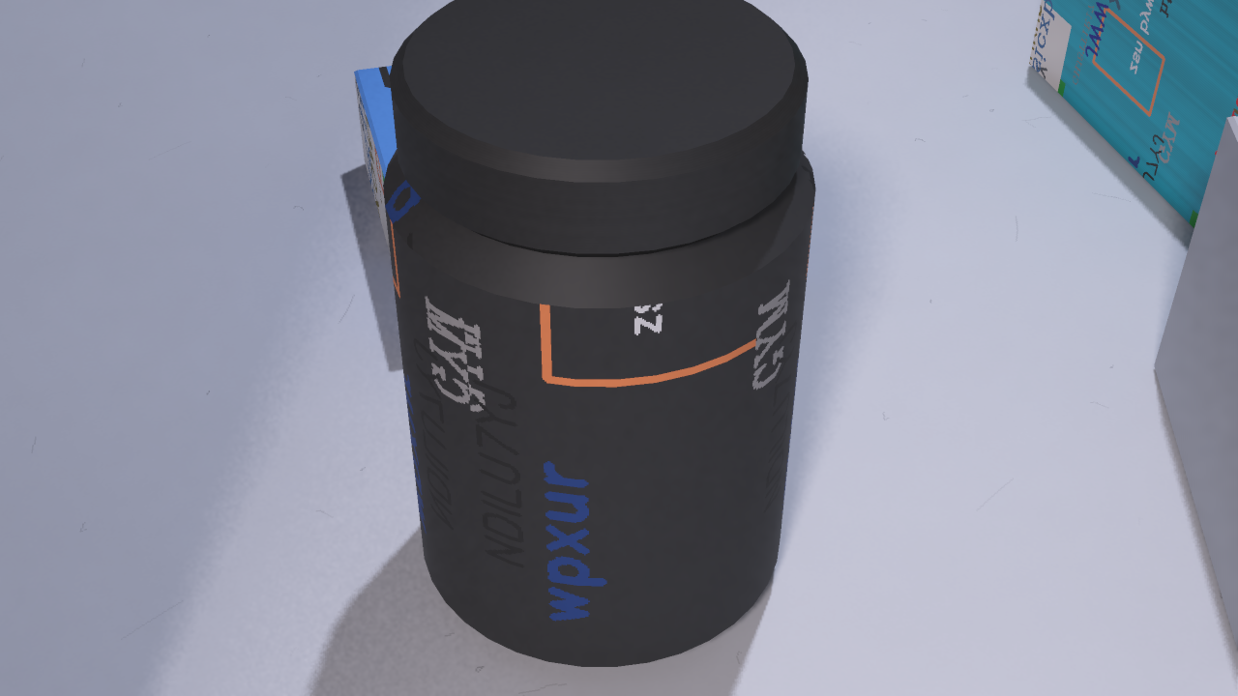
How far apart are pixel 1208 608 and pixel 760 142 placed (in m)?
0.129

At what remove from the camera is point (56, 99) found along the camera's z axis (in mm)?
398

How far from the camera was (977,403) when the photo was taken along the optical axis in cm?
30.7

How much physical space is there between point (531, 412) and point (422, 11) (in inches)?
9.82

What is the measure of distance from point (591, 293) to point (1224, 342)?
5.20 inches

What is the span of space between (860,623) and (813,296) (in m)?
0.092

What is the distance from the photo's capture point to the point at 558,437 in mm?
217

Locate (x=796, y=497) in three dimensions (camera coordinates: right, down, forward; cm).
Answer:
(3.3, 2.8, 28.6)

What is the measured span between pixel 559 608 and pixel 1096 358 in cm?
13.9

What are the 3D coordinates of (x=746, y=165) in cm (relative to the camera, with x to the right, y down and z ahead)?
(1.6, -2.4, 19.9)

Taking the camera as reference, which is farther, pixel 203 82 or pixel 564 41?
pixel 203 82

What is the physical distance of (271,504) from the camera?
0.284 meters

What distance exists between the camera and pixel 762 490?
0.241m

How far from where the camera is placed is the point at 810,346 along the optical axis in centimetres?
32.1

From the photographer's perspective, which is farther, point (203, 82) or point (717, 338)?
point (203, 82)

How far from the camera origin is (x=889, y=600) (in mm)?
267

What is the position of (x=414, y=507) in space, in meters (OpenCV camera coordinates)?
(-0.038, 0.030, 0.284)

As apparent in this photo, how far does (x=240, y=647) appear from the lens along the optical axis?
0.847ft

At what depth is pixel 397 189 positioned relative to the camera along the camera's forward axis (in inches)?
8.63

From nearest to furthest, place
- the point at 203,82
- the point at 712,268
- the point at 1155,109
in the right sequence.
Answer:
the point at 712,268
the point at 1155,109
the point at 203,82

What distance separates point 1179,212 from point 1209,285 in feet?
0.265

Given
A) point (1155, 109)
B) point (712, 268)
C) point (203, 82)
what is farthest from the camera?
point (203, 82)
